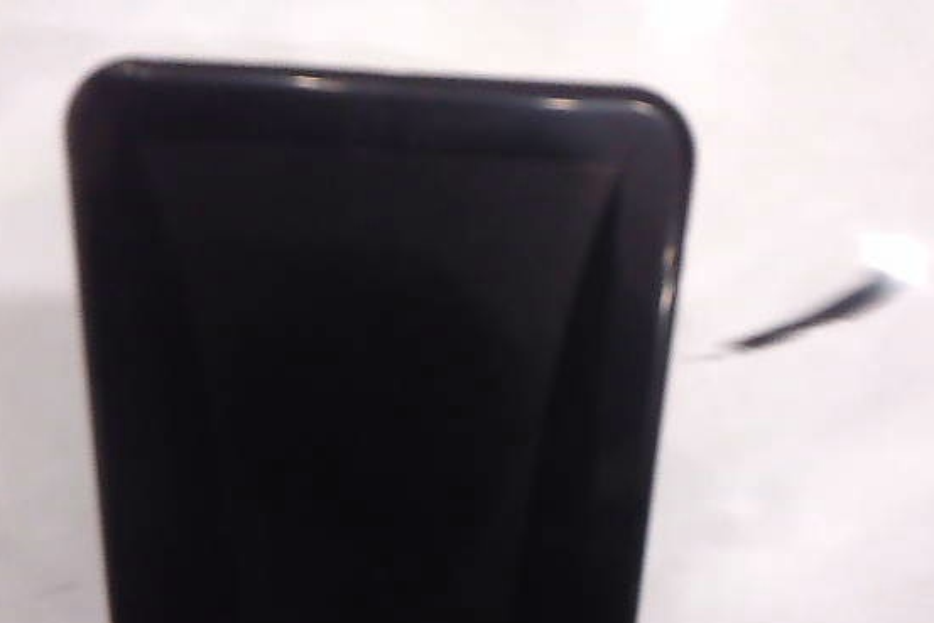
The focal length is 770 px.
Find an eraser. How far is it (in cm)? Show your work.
Position in the image: (380, 422)
Endpoints: (95, 434), (657, 434)
Span in pixels = 657 - 95 = 562 px
True span ≈ 4.8 cm
Depth = focal length * true span / span in pixels = 770 * 4.8 / 562 = 6.6 cm
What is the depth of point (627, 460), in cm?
6.7
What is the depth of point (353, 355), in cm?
6.5
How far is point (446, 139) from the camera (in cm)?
6.1
